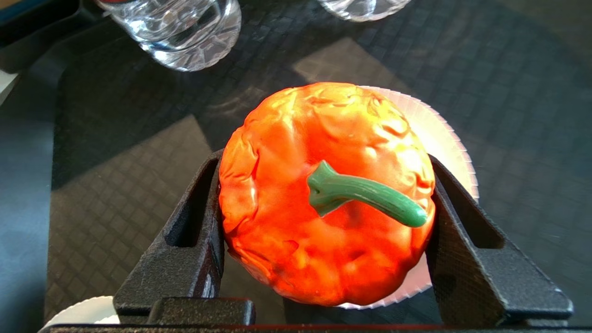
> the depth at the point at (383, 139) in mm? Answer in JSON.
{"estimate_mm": 79}
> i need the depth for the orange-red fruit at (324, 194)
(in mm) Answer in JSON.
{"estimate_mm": 74}
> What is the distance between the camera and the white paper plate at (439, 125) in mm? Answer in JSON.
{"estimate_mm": 144}
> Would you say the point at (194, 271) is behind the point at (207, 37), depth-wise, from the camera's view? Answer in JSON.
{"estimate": false}
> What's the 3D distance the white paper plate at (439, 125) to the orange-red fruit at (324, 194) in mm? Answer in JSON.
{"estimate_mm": 98}
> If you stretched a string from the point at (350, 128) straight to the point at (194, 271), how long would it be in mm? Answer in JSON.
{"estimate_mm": 52}
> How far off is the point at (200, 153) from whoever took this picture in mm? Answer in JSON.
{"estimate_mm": 187}
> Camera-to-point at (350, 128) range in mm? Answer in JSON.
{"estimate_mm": 79}
